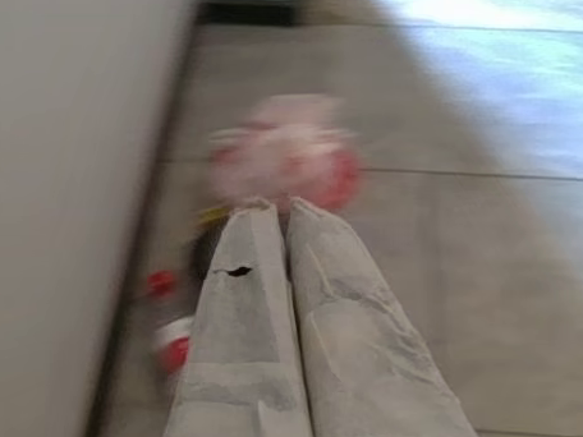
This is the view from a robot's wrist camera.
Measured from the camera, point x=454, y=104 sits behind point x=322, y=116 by one hundred eighty-two millimetres.
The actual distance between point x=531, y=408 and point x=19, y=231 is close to five hundred eighty millimetres.
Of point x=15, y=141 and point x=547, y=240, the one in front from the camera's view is point x=15, y=141.
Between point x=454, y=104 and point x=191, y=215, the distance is four hundred fifty-three millimetres.
